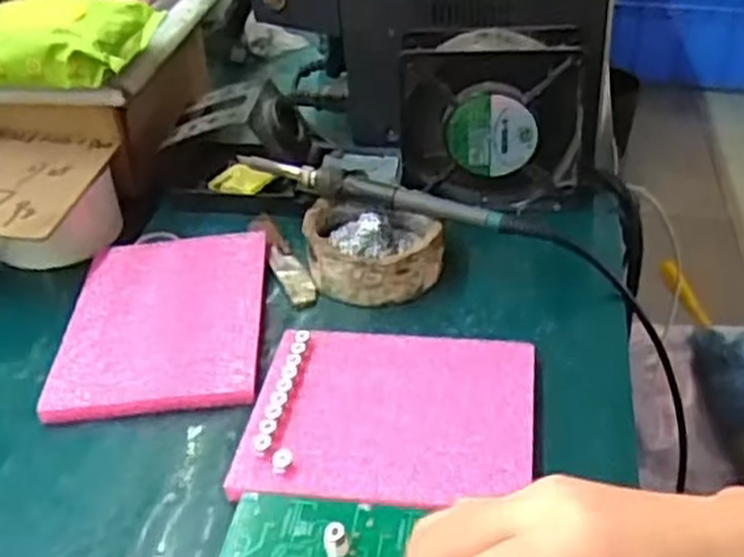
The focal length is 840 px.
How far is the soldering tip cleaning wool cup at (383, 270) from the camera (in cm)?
51.8
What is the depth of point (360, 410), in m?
0.40
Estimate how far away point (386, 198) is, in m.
0.51
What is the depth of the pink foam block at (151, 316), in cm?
48.3
